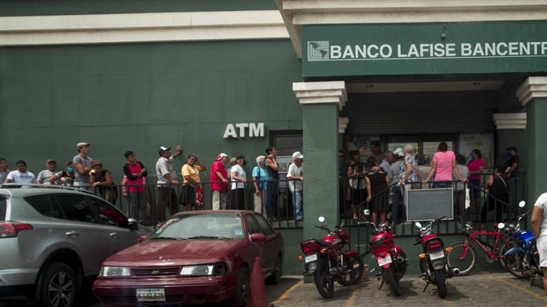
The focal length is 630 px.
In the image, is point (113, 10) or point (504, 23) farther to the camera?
point (113, 10)

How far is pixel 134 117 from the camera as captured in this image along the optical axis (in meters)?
15.1

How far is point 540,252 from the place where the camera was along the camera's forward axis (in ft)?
25.4

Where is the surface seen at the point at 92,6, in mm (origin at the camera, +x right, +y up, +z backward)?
(-4368, 3554, -15211)

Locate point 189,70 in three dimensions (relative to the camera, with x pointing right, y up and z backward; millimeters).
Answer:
(-1998, 1982, -15000)

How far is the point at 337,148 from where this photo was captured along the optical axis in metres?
11.1

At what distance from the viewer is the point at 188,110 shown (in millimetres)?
14977

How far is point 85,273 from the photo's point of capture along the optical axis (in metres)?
9.18

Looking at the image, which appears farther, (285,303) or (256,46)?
(256,46)

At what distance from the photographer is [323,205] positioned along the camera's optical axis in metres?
11.0

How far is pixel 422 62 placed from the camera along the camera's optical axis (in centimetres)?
1085

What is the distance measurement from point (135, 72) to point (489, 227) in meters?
8.71

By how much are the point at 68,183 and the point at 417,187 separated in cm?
737

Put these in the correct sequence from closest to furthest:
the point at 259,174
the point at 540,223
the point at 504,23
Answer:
the point at 540,223 < the point at 504,23 < the point at 259,174

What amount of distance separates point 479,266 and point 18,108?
36.4ft

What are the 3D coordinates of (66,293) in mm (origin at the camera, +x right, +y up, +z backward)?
(-2850, -1932, -8672)

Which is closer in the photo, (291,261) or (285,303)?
(285,303)

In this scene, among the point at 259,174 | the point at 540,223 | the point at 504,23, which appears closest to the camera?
the point at 540,223

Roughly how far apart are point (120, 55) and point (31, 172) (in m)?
3.53

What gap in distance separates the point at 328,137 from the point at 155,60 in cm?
586

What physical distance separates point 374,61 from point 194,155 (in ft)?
16.8

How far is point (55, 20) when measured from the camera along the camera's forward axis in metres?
15.1

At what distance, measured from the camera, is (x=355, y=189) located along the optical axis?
12.8 m
